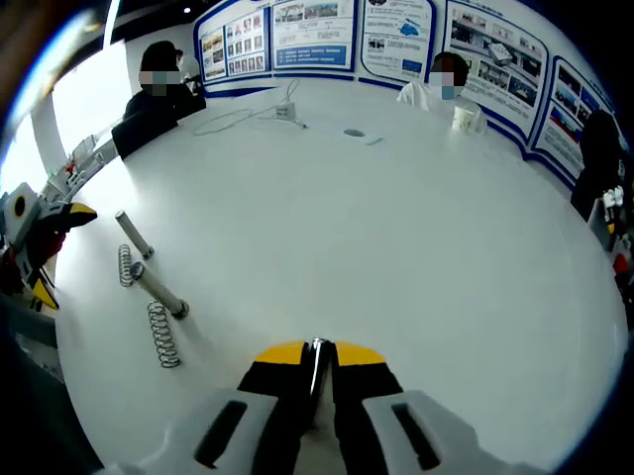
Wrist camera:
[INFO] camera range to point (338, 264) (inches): 6
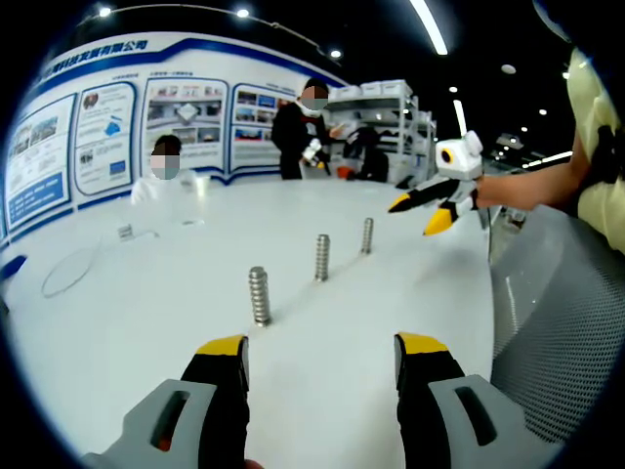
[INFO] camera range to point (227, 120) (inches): 72
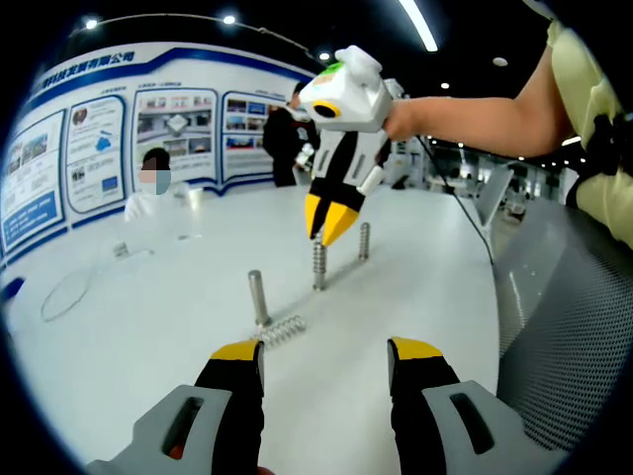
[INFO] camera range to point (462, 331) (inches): 7
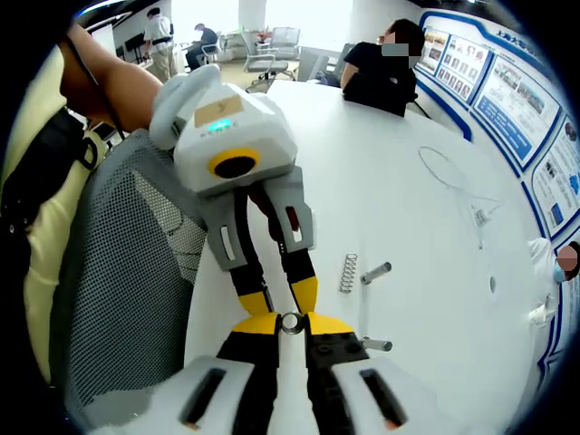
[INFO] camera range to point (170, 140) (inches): 3
